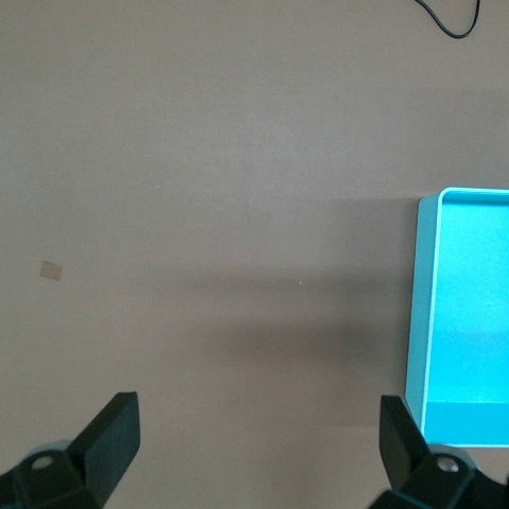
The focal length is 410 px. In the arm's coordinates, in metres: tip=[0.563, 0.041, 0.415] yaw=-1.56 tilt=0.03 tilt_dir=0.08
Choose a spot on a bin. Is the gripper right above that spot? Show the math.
Bin: pixel (422, 317)
Where the gripper would land: (281, 271)
Error right in the picture ≈ 0.181 m
Error up in the picture ≈ -0.053 m
Picture right, in the arm's axes = (cos(yaw), sin(yaw)) = (cos(-1.56), sin(-1.56)) = (0.011, -1.000)
Picture up, in the arm's axes = (-sin(yaw), cos(yaw)) = (1.000, 0.011)
Move = error right × picture right + error up × picture up = 0.181 × (0.011, -1.000) + (-0.053) × (1.000, 0.011) = (-0.051, -0.182) m
Target = tip + move = (0.563, 0.041) + (-0.051, -0.182) = (0.512, -0.141) m
Length of the move = √((-0.051)² + (-0.182)²) = 0.189 m
Lined up (within 0.02 m)? 0.189 ≥ 0.02, so no
